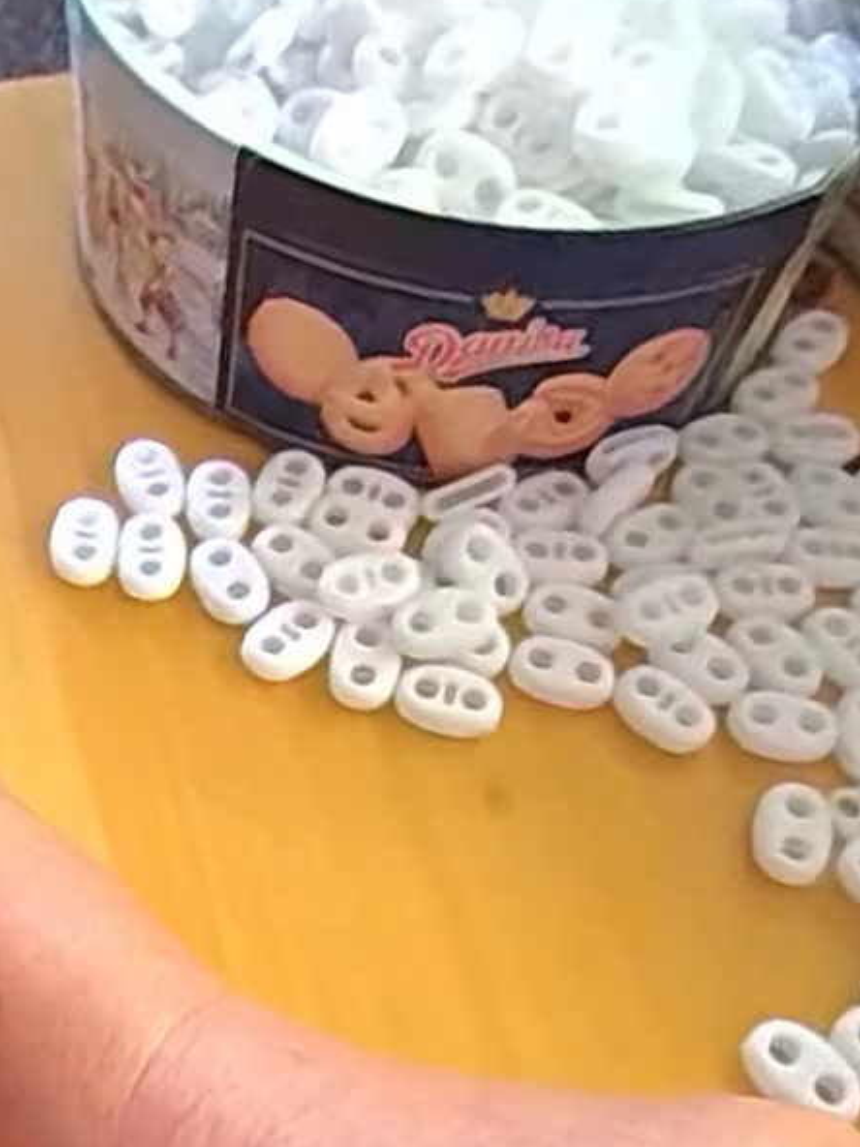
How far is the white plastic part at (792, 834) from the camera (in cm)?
30.0
